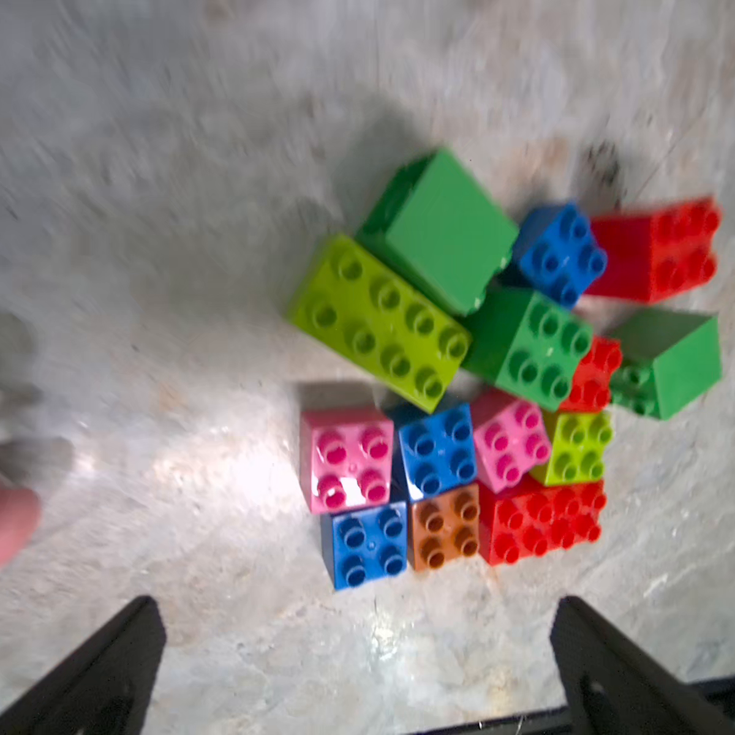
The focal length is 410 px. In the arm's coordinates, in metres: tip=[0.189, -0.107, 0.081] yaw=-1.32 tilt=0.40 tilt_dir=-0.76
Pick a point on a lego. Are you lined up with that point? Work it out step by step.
Lego: at (440, 451)
Going straight down, the gripper lands at: (299, 475)
Gap right in the image ≈ 0.057 m
Gap up in the image ≈ 0.003 m
Image right, in the arm's axes = (cos(yaw), sin(yaw)) = (cos(-1.32), sin(-1.32)) = (0.248, -0.969)
Image up, in the arm's axes = (-sin(yaw), cos(yaw)) = (0.969, 0.248)
Move = gap right × image right + gap up × image up = 0.057 × (0.248, -0.969) + 0.003 × (0.969, 0.248) = (0.017, -0.054) m
Goal = tip + move = (0.189, -0.107) + (0.017, -0.054) = (0.206, -0.161) m
Distance to move = √(0.017² + (-0.054)²) = 0.057 m
Lined up (within 0.02 m)? 0.057 ≥ 0.02, so no
